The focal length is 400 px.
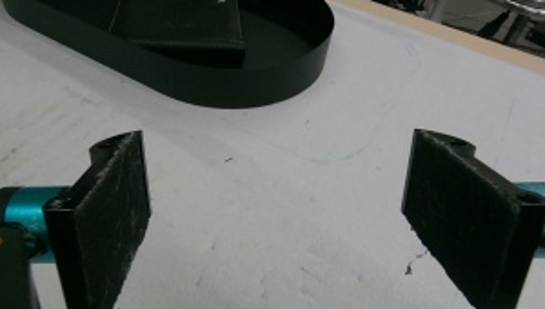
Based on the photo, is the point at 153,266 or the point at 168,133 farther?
the point at 168,133

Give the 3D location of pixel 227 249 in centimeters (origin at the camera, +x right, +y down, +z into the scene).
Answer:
(-2.1, 4.5, 18.2)

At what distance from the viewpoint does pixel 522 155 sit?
25.6 centimetres

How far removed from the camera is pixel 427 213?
0.102m

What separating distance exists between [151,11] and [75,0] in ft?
0.291

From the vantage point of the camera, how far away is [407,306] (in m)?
0.173

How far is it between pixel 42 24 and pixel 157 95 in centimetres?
11.5

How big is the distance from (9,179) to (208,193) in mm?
103

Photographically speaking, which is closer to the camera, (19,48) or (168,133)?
(168,133)

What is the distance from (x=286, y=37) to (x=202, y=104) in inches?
4.42

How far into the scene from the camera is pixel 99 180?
8.0cm

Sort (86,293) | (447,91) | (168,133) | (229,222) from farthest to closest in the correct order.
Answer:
(447,91) > (168,133) > (229,222) > (86,293)

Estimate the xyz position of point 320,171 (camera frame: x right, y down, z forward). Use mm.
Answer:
(27, 10, 225)

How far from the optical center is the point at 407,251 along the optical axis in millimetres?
194

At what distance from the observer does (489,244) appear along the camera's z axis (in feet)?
0.261

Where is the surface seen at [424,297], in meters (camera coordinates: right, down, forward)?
(0.067, 0.064, 0.177)

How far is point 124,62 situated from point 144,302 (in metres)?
0.165

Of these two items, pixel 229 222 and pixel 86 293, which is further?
pixel 229 222

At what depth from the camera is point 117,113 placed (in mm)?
241

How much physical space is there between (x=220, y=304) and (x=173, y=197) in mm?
63

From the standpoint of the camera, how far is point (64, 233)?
0.227 feet

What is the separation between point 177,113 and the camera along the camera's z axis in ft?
0.810

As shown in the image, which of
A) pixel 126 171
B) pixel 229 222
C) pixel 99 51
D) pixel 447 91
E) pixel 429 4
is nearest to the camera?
pixel 126 171
